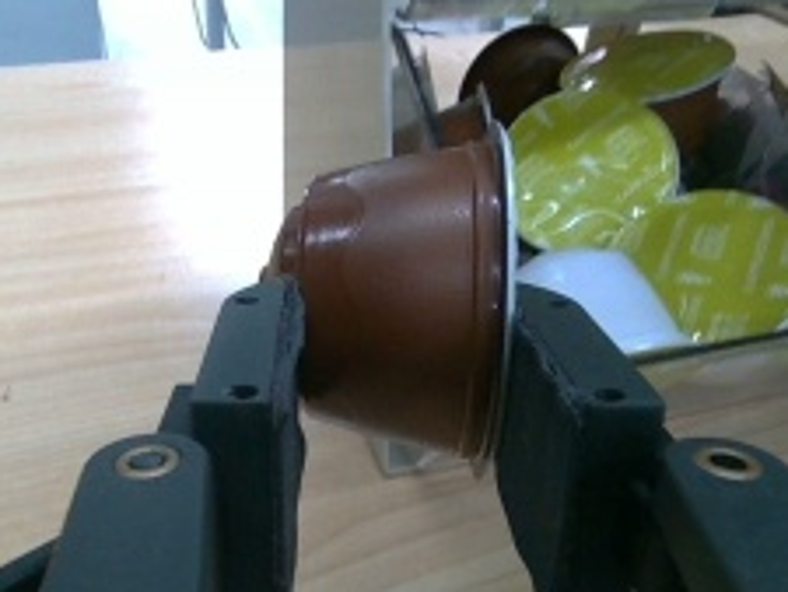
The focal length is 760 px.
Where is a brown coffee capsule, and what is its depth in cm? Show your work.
Location: (390, 243)
Edges: (388, 159), (388, 436)
Apparent span = 436 - 159 = 277 px
Real span ~ 3.8 cm
Depth = focal length * real span / apparent span = 760 * 3.8 / 277 = 10.4 cm
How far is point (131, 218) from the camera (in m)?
0.33
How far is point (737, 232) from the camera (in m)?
0.20
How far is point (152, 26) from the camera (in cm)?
154.3
